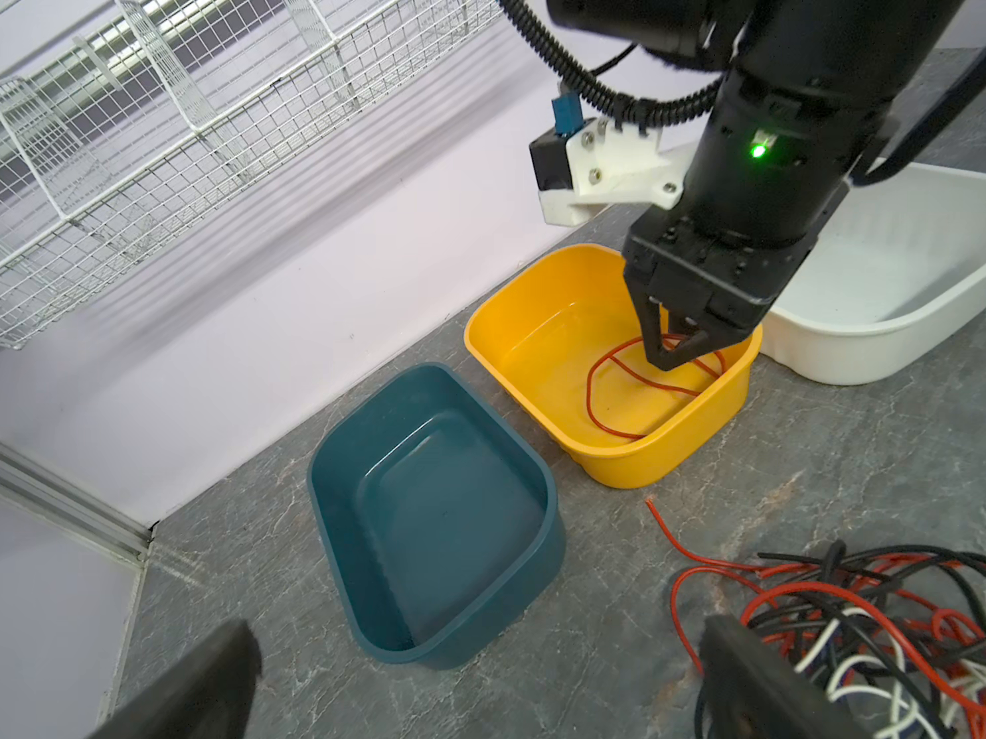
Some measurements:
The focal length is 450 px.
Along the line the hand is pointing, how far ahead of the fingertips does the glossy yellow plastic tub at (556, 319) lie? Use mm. 414 millimeters or so.
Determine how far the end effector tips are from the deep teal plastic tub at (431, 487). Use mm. 335 millimeters in a straight line.
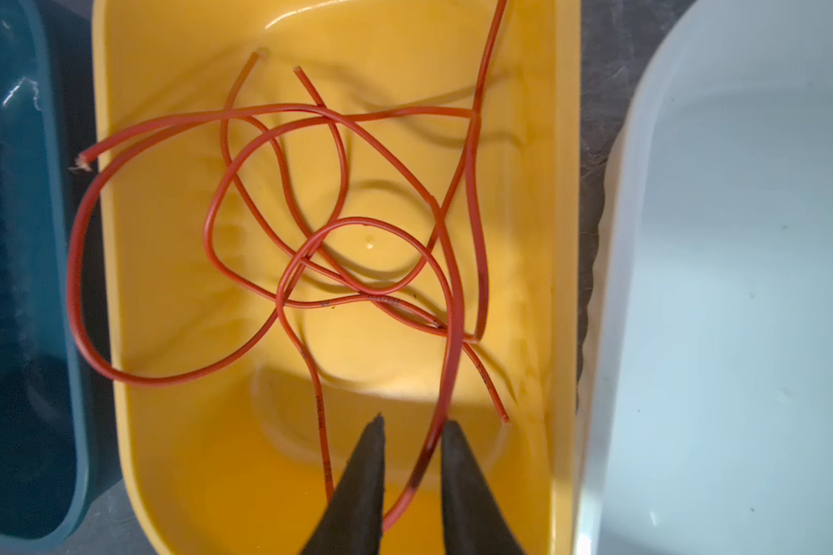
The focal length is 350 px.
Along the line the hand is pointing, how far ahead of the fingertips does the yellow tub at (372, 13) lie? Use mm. 126 millimeters or so.
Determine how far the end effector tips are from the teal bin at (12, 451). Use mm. 275 millimeters in a straight line.
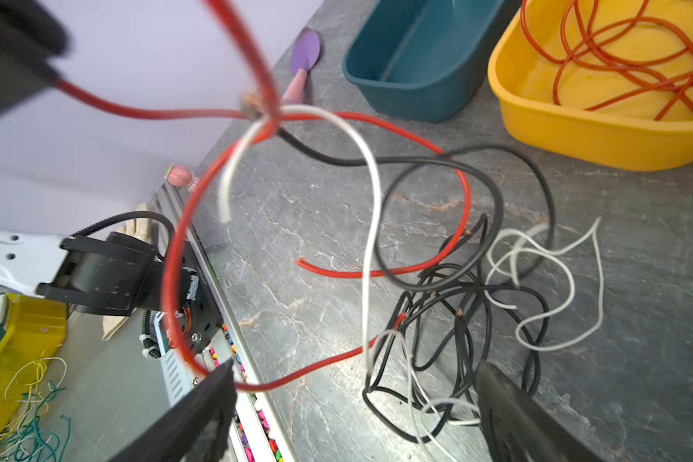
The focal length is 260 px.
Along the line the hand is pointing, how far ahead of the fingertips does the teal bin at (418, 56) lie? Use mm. 357 millimeters or so.
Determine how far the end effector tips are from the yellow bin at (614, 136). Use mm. 219 millimeters in a straight line.
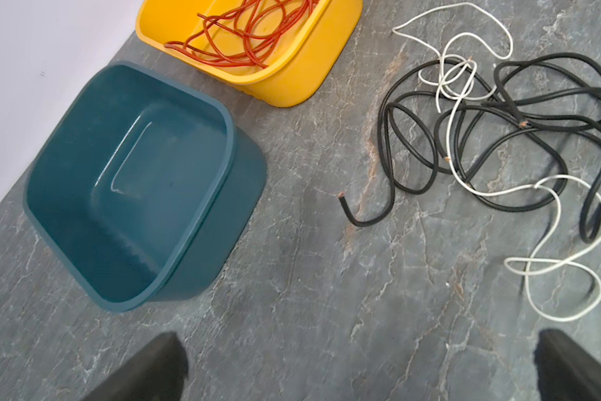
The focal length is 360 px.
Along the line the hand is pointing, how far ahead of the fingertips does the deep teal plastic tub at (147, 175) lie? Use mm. 276 millimeters or so.
